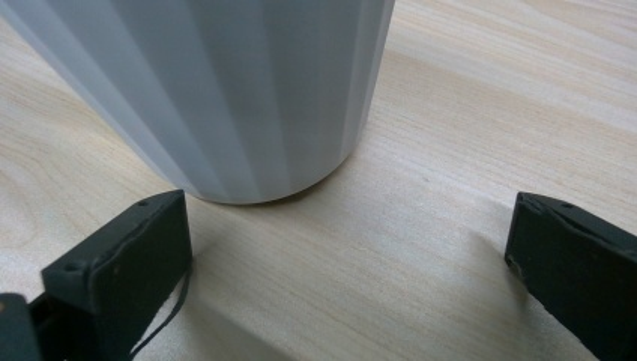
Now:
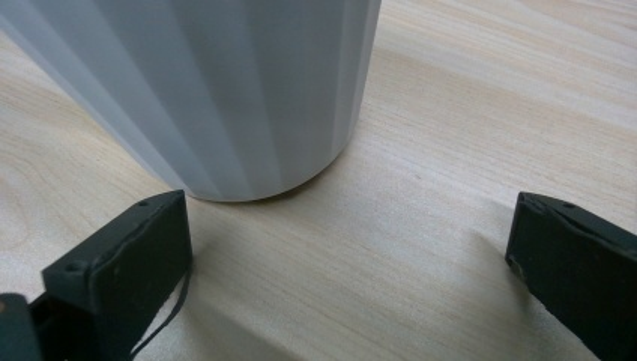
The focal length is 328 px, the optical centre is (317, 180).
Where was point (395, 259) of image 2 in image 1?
[403, 262]
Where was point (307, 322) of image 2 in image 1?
[314, 324]
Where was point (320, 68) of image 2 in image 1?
[334, 71]
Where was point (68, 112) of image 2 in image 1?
[75, 110]
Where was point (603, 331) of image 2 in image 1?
on the gripper
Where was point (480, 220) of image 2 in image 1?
[488, 224]
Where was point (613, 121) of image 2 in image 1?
[622, 125]
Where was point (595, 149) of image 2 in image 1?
[604, 154]
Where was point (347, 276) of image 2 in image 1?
[355, 278]
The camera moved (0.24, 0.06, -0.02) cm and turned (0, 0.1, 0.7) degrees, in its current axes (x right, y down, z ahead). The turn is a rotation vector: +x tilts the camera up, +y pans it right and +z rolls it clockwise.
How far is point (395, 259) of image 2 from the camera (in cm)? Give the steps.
Same point in image 1: (403, 262)
Lens distortion: small
Without the rotation = (403, 262) rotated by (0, -0.1, -0.7) degrees = (403, 261)
Parallax in x = 403 - 395 = 8 px, too small to triangulate
Depth by eye ≈ 9.8 cm
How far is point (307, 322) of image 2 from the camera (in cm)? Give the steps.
Same point in image 1: (314, 324)
Lens distortion: small
Without the rotation = (314, 324) rotated by (0, -0.1, -0.7) degrees = (315, 324)
Parallax in x = 315 - 307 = 8 px, too small to triangulate
Depth by eye ≈ 9.0 cm
